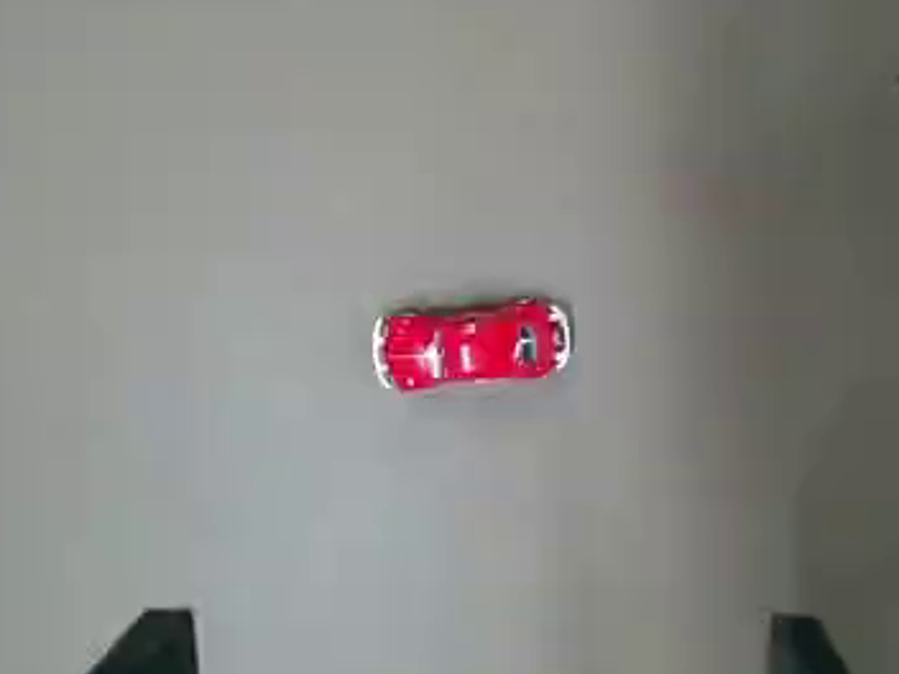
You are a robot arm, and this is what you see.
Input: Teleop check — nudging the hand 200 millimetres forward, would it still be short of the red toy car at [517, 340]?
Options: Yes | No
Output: Yes
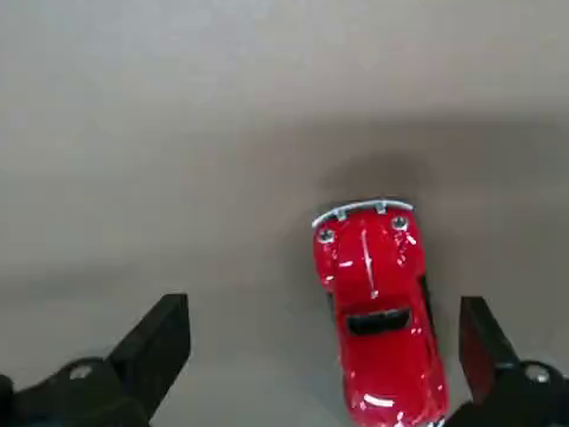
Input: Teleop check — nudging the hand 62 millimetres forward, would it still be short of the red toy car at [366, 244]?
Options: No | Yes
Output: No
